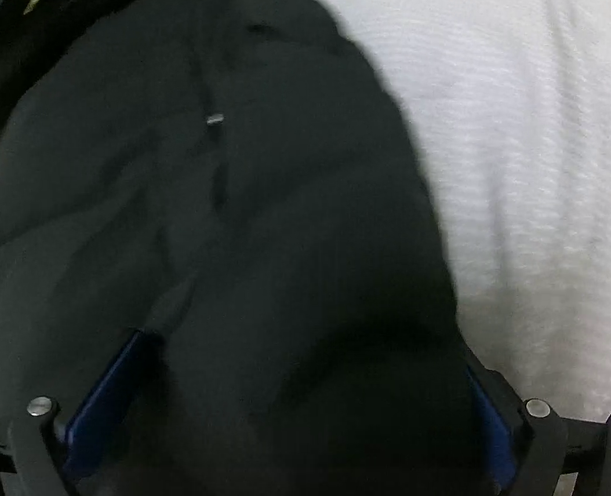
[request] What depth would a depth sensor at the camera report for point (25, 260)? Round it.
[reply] 13 cm
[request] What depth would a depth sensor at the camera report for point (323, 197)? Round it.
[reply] 11 cm
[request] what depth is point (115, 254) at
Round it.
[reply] 12 cm
